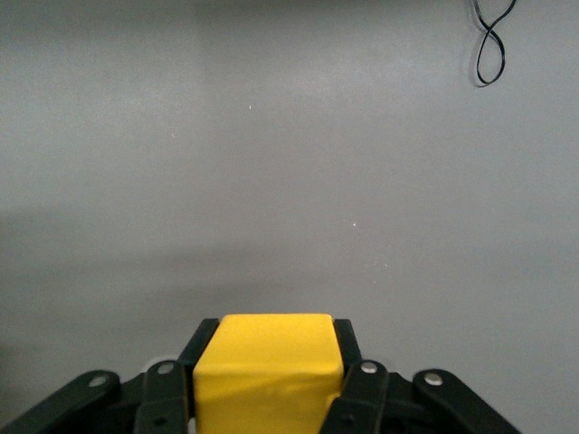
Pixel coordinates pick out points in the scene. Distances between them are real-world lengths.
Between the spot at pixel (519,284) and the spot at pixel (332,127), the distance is 40cm.
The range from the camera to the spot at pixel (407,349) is 60cm.
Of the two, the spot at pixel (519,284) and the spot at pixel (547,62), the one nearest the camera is the spot at pixel (547,62).
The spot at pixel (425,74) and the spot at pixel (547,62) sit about 18cm from each other.
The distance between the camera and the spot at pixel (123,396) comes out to 11cm.
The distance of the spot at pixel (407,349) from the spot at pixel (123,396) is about 58cm.
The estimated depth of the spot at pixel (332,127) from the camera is 51cm.
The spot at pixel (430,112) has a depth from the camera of 51cm.
